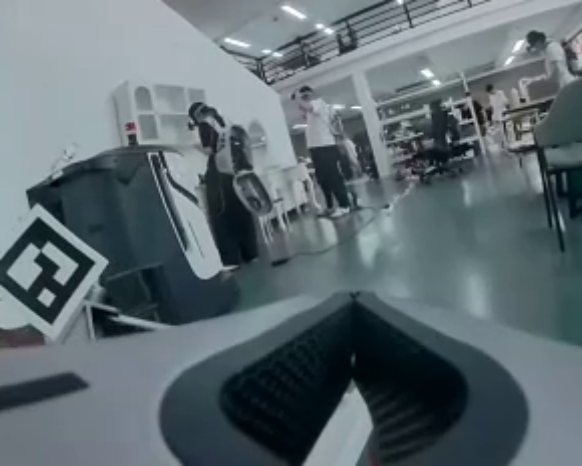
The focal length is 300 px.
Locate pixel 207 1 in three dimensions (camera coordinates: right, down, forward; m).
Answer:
(-2.465, -5.700, 6.358)

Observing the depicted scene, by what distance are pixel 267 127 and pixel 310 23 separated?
4571 millimetres

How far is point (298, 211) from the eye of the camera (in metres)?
4.526

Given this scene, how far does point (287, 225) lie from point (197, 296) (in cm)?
232.4

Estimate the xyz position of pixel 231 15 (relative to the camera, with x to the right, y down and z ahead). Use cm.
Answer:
(-174.7, -525.7, 636.6)

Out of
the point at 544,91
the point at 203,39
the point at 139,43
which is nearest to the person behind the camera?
the point at 544,91

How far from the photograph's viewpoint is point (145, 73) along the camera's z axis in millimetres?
2844

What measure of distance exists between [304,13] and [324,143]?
546.7cm

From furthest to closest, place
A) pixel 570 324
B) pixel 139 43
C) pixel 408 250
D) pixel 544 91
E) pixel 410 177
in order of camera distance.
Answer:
pixel 410 177
pixel 139 43
pixel 408 250
pixel 544 91
pixel 570 324

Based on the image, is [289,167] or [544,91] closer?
[544,91]

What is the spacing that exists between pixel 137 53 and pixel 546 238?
3.866m

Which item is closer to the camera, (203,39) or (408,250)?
(408,250)

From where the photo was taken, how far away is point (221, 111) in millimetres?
3665

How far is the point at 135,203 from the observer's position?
4.853 ft

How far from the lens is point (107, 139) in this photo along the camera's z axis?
2551 millimetres

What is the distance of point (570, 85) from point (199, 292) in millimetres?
2052

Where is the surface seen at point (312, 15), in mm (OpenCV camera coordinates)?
(321, -5511, 6451)

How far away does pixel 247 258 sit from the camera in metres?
2.852

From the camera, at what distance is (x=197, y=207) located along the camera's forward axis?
1850 millimetres

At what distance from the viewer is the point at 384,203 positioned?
3.472 m

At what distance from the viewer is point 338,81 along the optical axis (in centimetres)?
567.6

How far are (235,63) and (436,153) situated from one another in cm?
314.7

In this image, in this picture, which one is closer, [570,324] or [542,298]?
[570,324]
